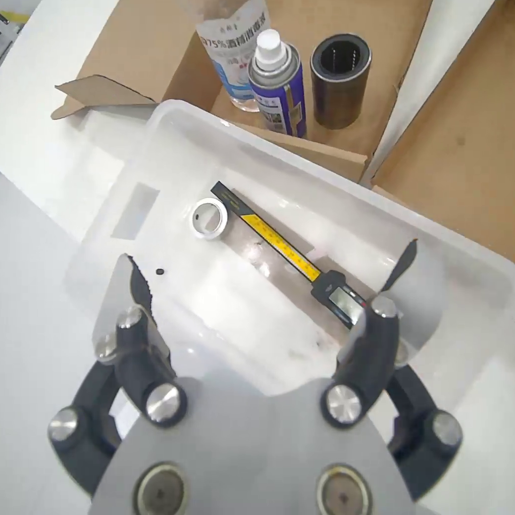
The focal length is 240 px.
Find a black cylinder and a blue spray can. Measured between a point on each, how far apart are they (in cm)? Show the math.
Black cylinder: at (341, 81), depth: about 19.1 cm
Blue spray can: at (276, 86), depth: about 18.1 cm
Gap across the image: about 5.6 cm
Depth gap = 19.1 - 18.1 = 1.0 cm
Total distance = sqrt(gap across the image^2 + depth gap^2) = sqrt(5.6^2 + 1.0^2) = 5.7 cm
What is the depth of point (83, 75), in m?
0.352
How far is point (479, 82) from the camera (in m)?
0.225
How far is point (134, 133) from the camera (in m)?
0.330
